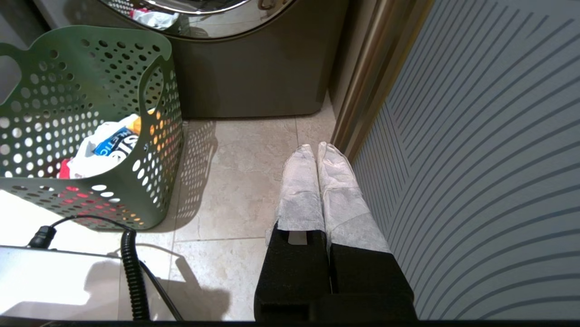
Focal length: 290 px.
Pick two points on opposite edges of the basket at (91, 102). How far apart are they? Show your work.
Physical size ≈ 40.9 cm
Endpoints: (91, 26), (91, 214)
Size in pixels = 214 - 26 = 188 px
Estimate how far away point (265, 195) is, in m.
0.795
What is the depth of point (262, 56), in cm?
73.0
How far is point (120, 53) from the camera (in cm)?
68.2
